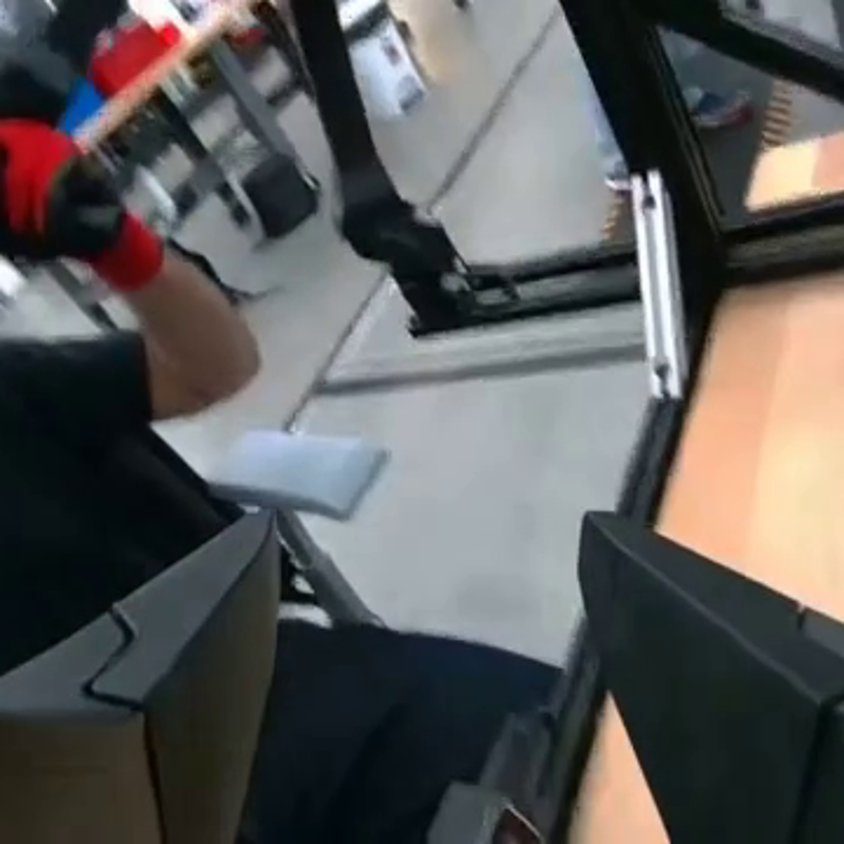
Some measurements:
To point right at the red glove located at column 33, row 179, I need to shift nineteen centimetres to the left and three centimetres up.
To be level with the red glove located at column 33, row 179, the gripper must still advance thirty-three centimetres.
